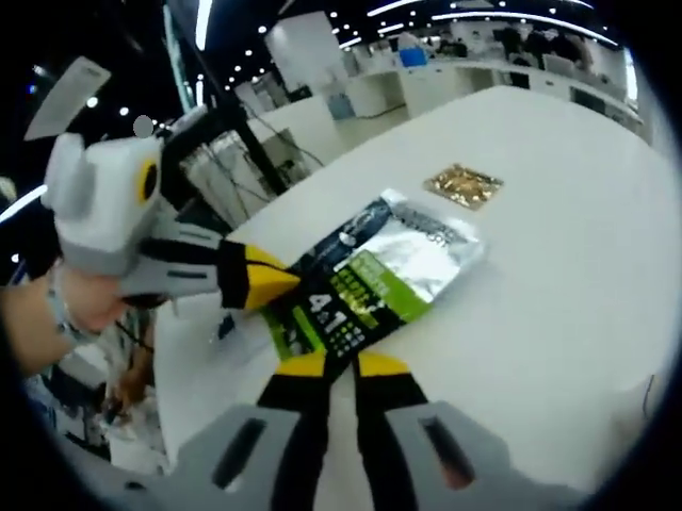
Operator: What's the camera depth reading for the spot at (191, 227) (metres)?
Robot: 0.152
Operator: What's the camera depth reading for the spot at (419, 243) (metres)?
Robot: 0.157
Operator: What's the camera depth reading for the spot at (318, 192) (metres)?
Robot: 0.279
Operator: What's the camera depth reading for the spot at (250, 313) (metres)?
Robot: 0.179
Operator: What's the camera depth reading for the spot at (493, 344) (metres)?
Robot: 0.098
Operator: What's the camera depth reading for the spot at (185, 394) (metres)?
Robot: 0.138
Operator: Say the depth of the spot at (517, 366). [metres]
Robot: 0.083
